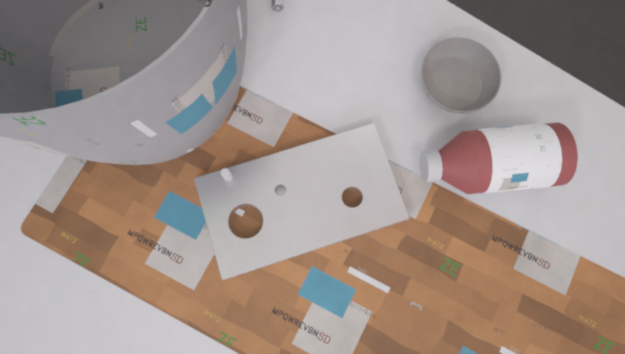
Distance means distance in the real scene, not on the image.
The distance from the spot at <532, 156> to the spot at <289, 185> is 9 in.
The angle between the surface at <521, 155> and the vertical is 82 deg.
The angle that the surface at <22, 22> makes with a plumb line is 11 deg.
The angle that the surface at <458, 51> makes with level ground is 55 deg.
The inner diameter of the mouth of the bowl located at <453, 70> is 3 in.
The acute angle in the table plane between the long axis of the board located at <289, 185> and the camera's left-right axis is 18 deg.
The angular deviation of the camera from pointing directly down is 12 deg.
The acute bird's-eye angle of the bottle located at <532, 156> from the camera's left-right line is 6 deg.
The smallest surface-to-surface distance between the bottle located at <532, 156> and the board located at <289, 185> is 1 in.
